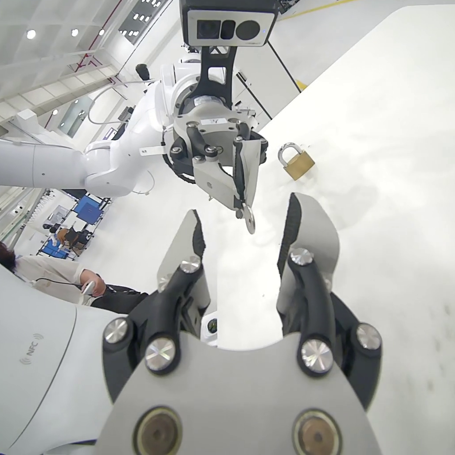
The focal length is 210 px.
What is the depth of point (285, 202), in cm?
35.5
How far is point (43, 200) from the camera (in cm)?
457.0
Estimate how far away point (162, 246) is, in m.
2.497
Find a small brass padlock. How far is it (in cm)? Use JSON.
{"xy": [301, 161], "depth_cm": 35.0}
